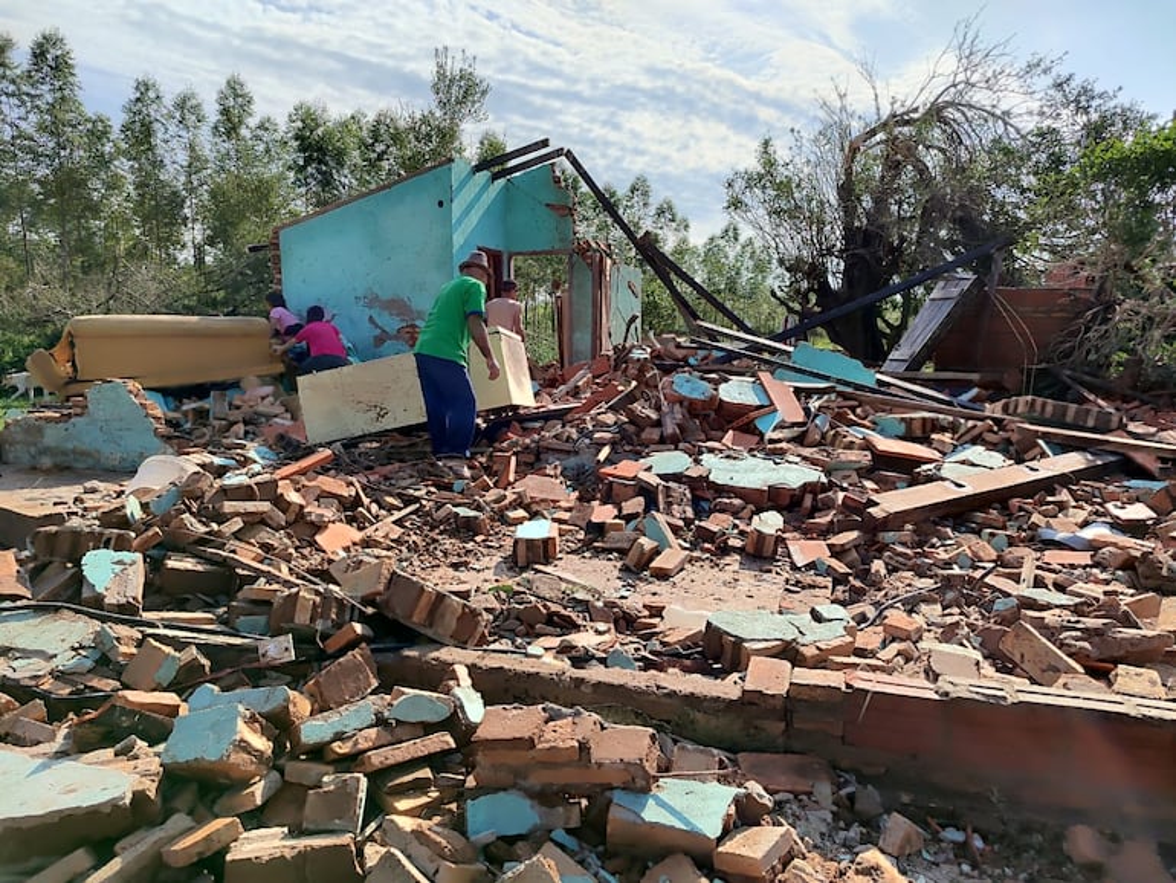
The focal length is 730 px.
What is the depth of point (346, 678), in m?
2.816
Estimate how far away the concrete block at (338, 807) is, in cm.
225.2
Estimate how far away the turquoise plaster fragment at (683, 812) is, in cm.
226.0
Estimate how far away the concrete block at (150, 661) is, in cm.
289.8
